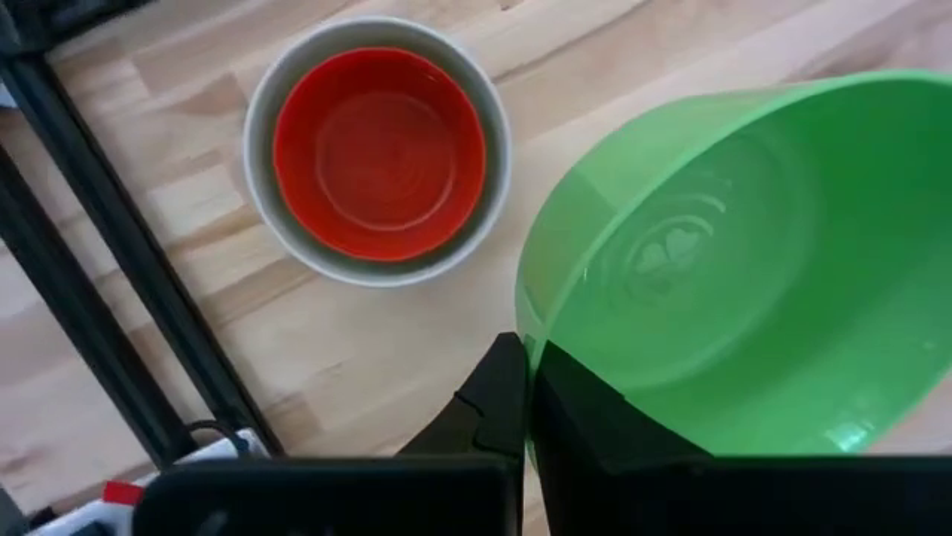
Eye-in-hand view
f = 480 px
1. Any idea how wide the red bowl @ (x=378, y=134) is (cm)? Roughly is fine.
Approximately 13 centimetres.
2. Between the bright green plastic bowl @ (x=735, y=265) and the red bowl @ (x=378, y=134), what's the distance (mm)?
264 millimetres
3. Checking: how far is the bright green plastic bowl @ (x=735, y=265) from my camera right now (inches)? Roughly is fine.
Maybe 6 inches.
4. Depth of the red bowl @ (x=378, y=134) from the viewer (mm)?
It's 346 millimetres away.
